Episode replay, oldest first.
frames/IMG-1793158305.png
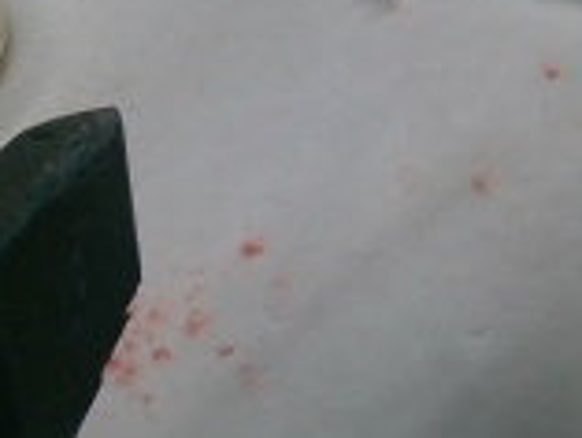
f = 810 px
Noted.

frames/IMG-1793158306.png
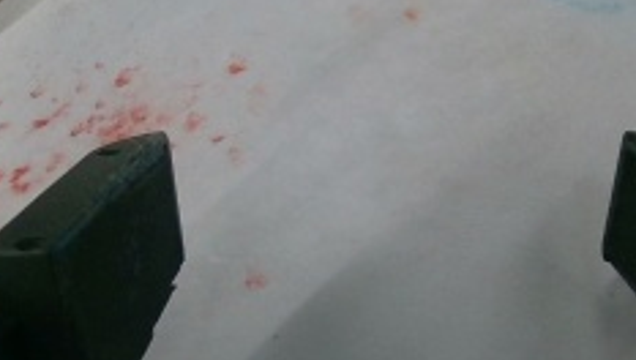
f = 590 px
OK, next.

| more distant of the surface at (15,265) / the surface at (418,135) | the surface at (418,135) |
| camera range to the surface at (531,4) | 13.9 centimeters |
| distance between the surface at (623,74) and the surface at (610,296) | 5.0 centimeters |
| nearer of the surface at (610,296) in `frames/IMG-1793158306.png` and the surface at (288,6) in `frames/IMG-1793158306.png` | the surface at (610,296) in `frames/IMG-1793158306.png` |
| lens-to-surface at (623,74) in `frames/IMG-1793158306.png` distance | 12.3 centimeters |
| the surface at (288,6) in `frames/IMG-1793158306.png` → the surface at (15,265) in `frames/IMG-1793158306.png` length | 10.9 centimeters |
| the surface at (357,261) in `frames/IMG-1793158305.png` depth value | 15.0 centimeters |
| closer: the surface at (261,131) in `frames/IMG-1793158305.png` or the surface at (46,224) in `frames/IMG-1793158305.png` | the surface at (46,224) in `frames/IMG-1793158305.png` |
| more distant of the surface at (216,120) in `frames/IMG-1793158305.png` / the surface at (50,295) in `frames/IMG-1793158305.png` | the surface at (216,120) in `frames/IMG-1793158305.png` |
